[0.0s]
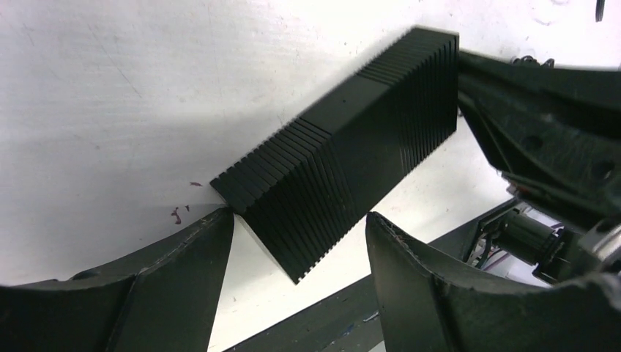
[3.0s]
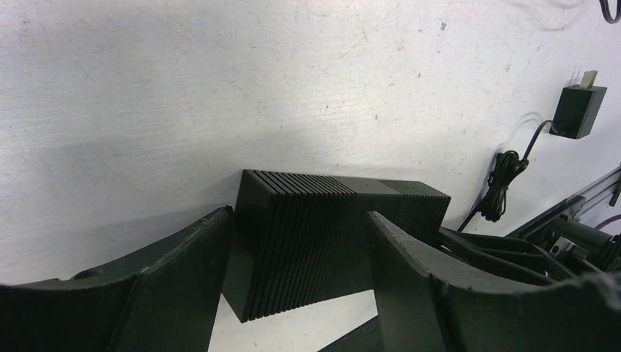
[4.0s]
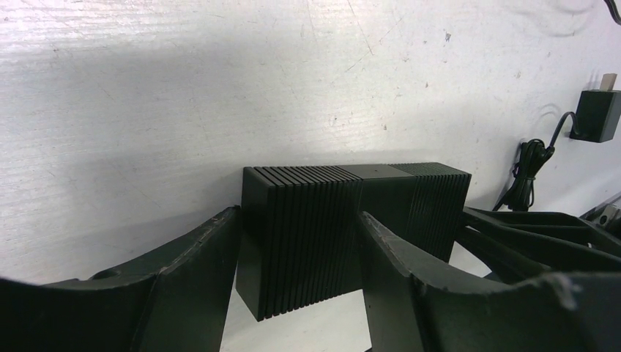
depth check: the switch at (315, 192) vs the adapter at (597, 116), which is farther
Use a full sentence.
Comparing the switch at (315, 192) with the adapter at (597, 116), the object at greater depth is the adapter.
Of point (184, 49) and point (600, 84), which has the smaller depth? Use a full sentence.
For point (184, 49) versus point (600, 84), closer to the camera is point (184, 49).
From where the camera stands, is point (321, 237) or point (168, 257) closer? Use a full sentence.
Between point (321, 237) and point (168, 257), the one more in the foreground is point (168, 257).
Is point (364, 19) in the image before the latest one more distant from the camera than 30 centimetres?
no
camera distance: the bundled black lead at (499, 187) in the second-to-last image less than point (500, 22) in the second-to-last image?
no
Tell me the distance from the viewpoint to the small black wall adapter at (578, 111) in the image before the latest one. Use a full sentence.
The small black wall adapter at (578, 111) in the image before the latest one appears at a camera distance of 31.3 centimetres.
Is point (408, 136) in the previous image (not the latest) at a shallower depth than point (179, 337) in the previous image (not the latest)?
no
